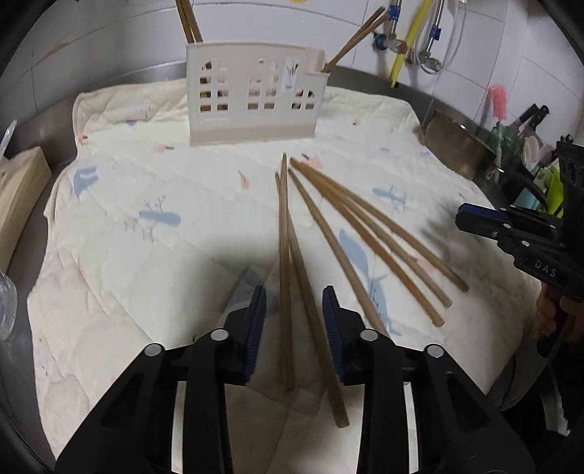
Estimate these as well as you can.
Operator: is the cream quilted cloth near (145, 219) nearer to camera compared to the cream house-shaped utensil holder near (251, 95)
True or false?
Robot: True
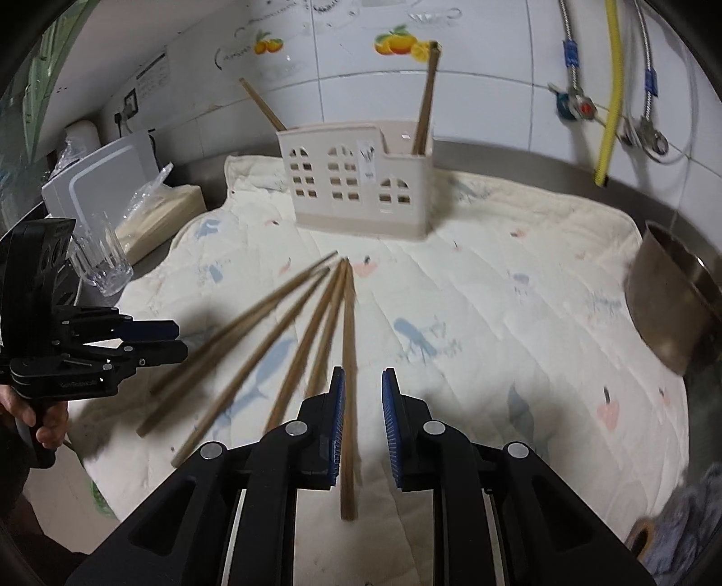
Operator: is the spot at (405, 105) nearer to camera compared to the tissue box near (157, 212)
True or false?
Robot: True
